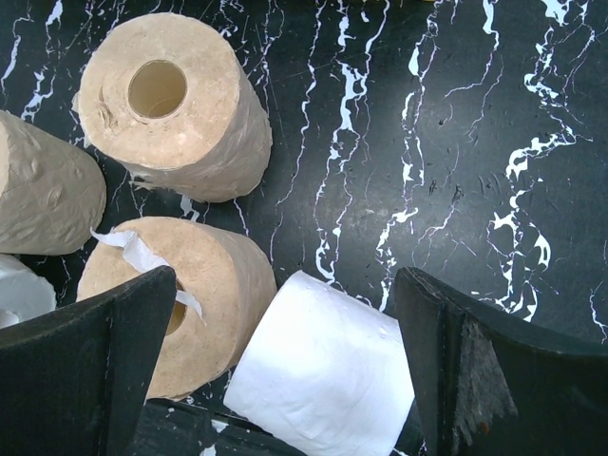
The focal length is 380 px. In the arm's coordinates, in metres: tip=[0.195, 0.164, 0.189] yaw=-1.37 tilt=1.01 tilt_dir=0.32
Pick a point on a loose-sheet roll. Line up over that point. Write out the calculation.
Loose-sheet roll: at (321, 380)
Going straight down, the gripper lands at: (327, 275)
Error right in the image ≈ 0.006 m
Error up in the image ≈ -0.060 m
Image right, in the arm's axes = (cos(yaw), sin(yaw)) = (cos(-1.37), sin(-1.37)) = (0.199, -0.980)
Image up, in the arm's axes = (-sin(yaw), cos(yaw)) = (0.980, 0.199)
Move = error right × image right + error up × image up = 0.006 × (0.199, -0.980) + (-0.060) × (0.980, 0.199) = (-0.058, -0.018) m
Goal = tip + move = (0.195, 0.164) + (-0.058, -0.018) = (0.137, 0.146) m
Length of the move = √((-0.058)² + (-0.018)²) = 0.061 m
Lined up already (within 0.02 m)? 0.061 ≥ 0.02, so no
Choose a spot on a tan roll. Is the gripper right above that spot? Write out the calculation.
Tan roll: at (51, 182)
Going straight down, the gripper lands at: (327, 275)
Error right in the image ≈ -0.206 m
Error up in the image ≈ 0.071 m
Image right, in the arm's axes = (cos(yaw), sin(yaw)) = (cos(-1.37), sin(-1.37)) = (0.199, -0.980)
Image up, in the arm's axes = (-sin(yaw), cos(yaw)) = (0.980, 0.199)
Move = error right × image right + error up × image up = -0.206 × (0.199, -0.980) + 0.071 × (0.980, 0.199) = (0.029, 0.216) m
Goal = tip + move = (0.195, 0.164) + (0.029, 0.216) = (0.224, 0.380) m
Length of the move = √(0.029² + 0.216²) = 0.218 m
Lined up (within 0.02 m)? 0.218 ≥ 0.02, so no
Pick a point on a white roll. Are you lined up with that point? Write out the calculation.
White roll: at (26, 294)
Going straight down, the gripper lands at: (327, 275)
Error right in the image ≈ -0.247 m
Error up in the image ≈ -0.016 m
Image right, in the arm's axes = (cos(yaw), sin(yaw)) = (cos(-1.37), sin(-1.37)) = (0.199, -0.980)
Image up, in the arm's axes = (-sin(yaw), cos(yaw)) = (0.980, 0.199)
Move = error right × image right + error up × image up = -0.247 × (0.199, -0.980) + (-0.016) × (0.980, 0.199) = (-0.065, 0.239) m
Goal = tip + move = (0.195, 0.164) + (-0.065, 0.239) = (0.130, 0.403) m
Length of the move = √((-0.065)² + 0.239²) = 0.248 m
Lined up (within 0.02 m)? 0.248 ≥ 0.02, so no
